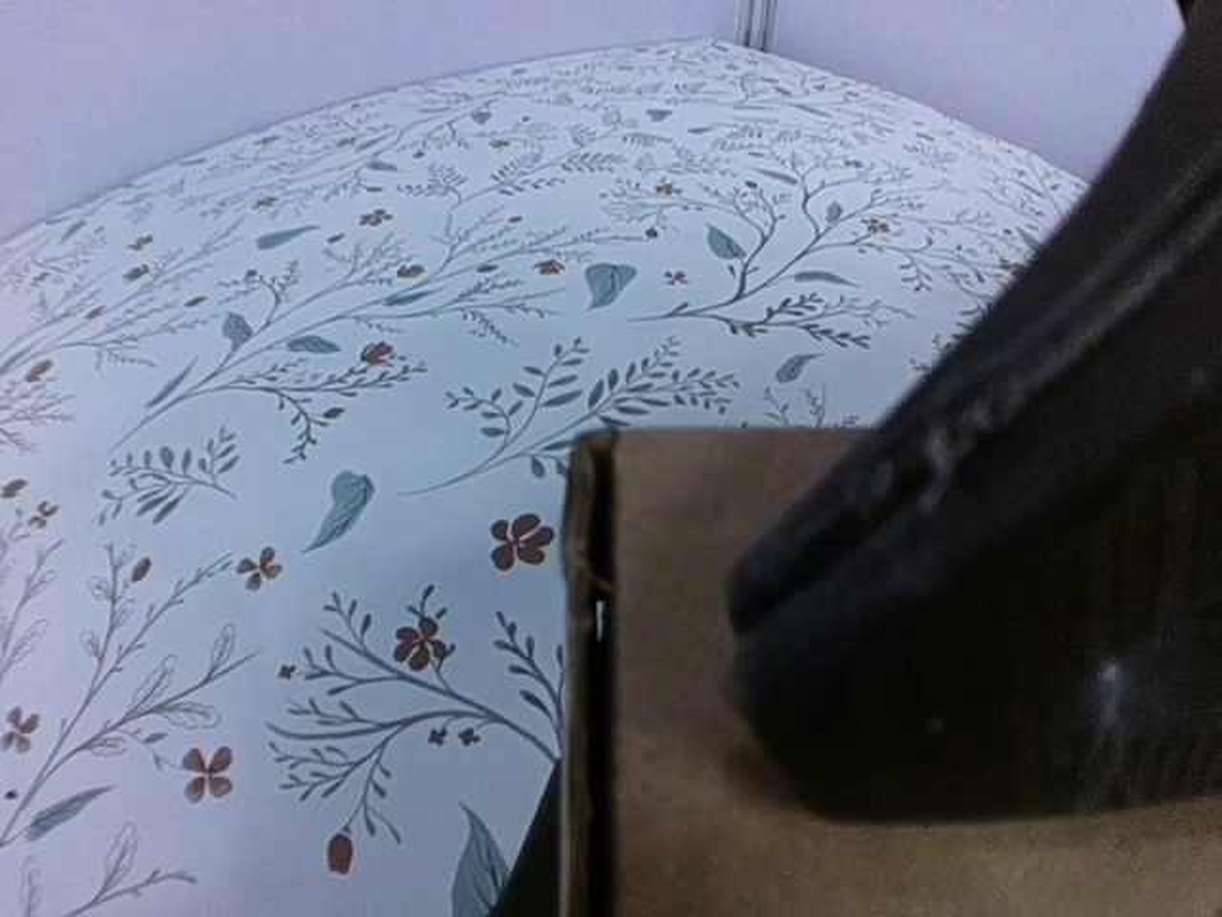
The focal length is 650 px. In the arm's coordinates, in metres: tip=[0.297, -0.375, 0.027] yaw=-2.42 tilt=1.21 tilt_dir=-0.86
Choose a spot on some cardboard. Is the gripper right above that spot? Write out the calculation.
Cardboard: at (680, 822)
Going straight down, the gripper lands at: (606, 786)
Offset right in the image ≈ 0.003 m
Offset up in the image ≈ -0.018 m
Image right, in the arm's axes = (cos(yaw), sin(yaw)) = (cos(-2.42), sin(-2.42)) = (-0.751, -0.661)
Image up, in the arm's axes = (-sin(yaw), cos(yaw)) = (0.661, -0.751)
Move = offset right * image right + offset up * image up = 0.003 * (-0.751, -0.661) + (-0.018) * (0.661, -0.751) = (-0.014, 0.012) m
Goal = tip + move = (0.297, -0.375) + (-0.014, 0.012) = (0.283, -0.363) m
Distance to move = sqrt((-0.014)^2 + 0.012^2) = 0.018 m
Lined up (within 0.02 m)? 0.018 < 0.02, so yes
